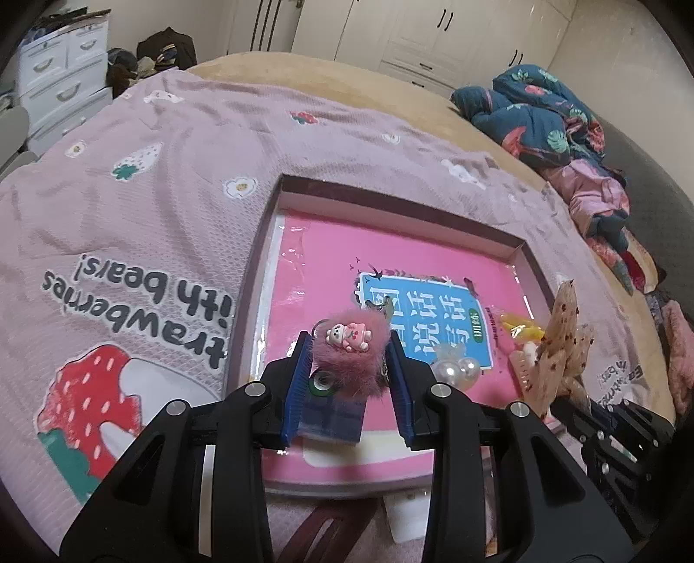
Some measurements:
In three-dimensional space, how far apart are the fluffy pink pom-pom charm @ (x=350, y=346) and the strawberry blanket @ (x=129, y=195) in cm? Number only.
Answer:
25.3
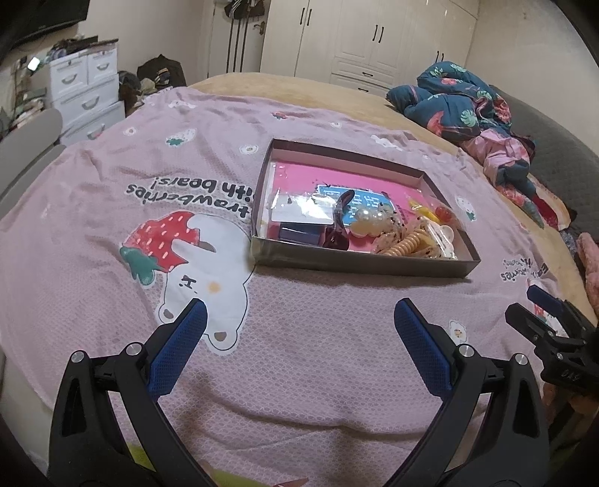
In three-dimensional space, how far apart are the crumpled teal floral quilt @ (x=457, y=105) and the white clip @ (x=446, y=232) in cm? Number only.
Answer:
107.2
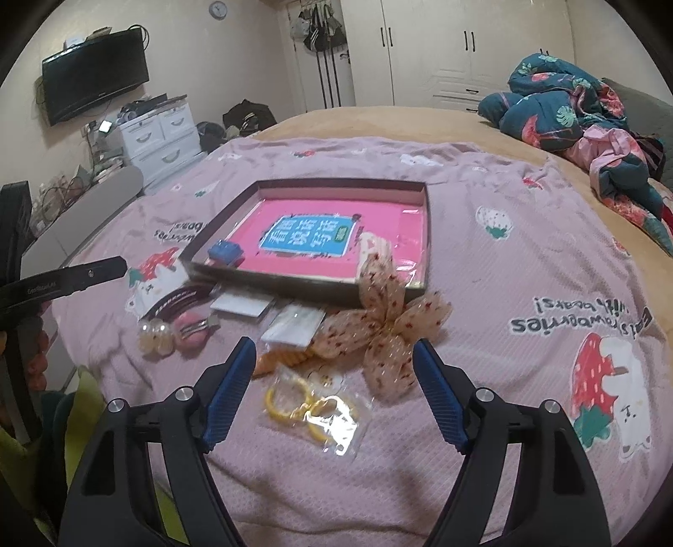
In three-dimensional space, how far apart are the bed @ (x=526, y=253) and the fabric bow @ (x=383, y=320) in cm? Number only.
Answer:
22.5
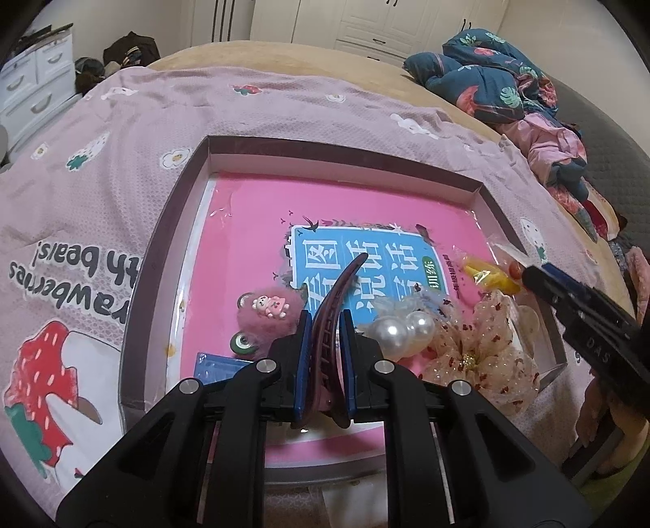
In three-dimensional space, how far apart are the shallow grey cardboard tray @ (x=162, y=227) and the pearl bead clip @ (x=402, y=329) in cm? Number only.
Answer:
14.5
